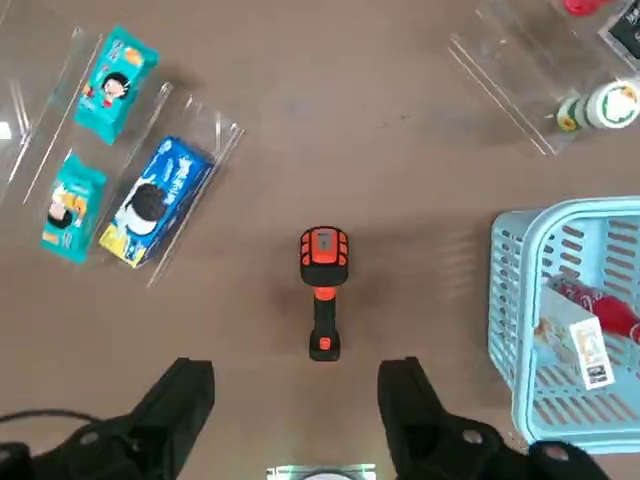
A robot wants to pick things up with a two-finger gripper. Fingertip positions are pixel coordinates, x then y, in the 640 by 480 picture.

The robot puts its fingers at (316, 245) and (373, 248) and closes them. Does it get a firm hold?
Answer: No

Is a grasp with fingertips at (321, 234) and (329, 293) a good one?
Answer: Yes

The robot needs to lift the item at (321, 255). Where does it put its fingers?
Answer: [[293, 257], [354, 257]]

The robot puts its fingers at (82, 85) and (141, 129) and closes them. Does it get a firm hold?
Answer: Yes

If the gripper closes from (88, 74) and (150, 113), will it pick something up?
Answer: Yes

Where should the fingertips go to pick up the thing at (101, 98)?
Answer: [[89, 69], [153, 110]]

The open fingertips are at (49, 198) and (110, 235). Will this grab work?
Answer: Yes

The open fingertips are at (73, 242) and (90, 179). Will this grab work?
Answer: No

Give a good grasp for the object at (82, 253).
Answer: [[50, 192], [111, 230]]

